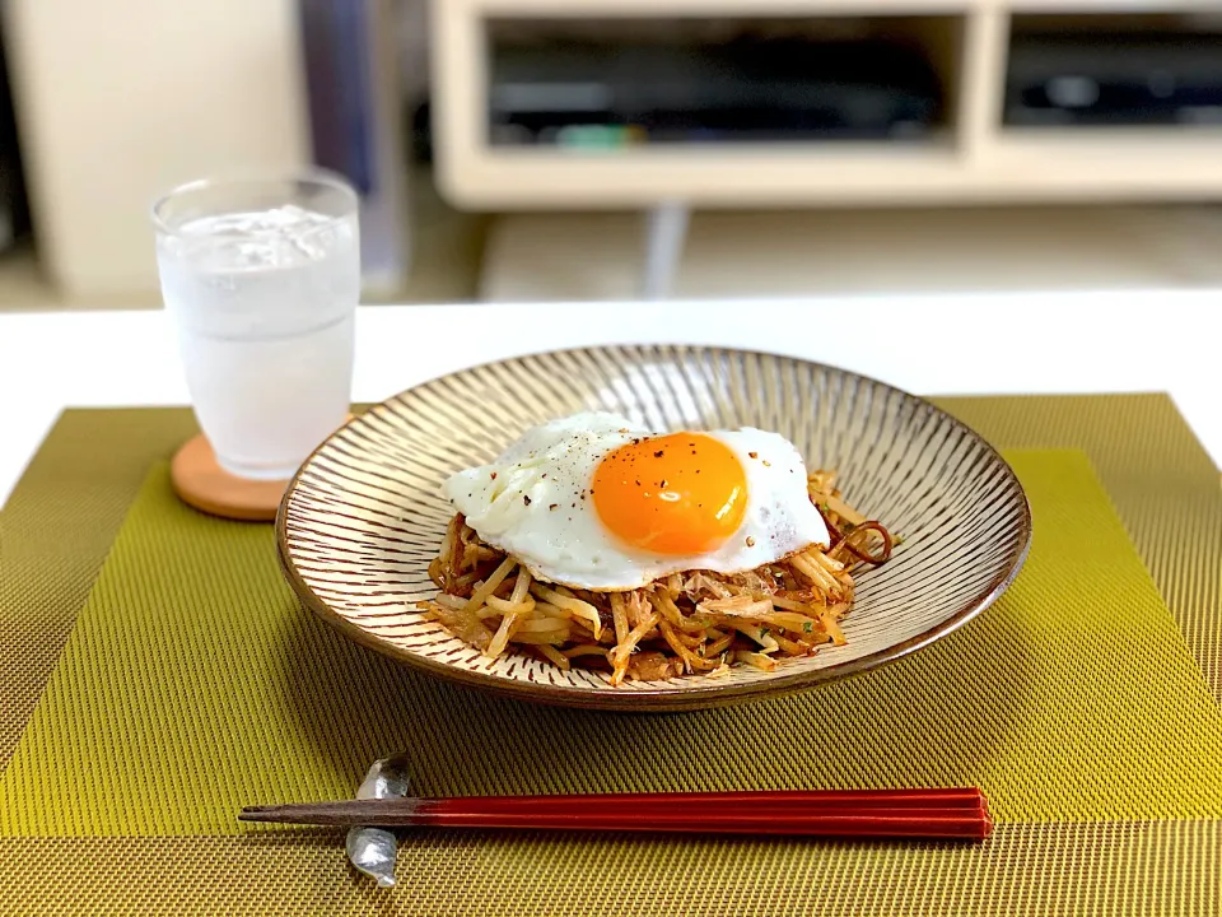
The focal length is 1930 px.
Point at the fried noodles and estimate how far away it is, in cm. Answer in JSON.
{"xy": [660, 605], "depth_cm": 64.0}
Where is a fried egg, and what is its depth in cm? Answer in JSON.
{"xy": [638, 501], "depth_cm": 64.1}
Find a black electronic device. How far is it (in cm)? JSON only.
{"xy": [710, 93], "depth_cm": 152.4}
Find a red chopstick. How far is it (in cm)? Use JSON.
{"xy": [671, 814], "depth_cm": 58.3}
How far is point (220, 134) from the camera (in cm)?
157.3
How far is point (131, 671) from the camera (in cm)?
65.5
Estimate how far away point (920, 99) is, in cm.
150.5
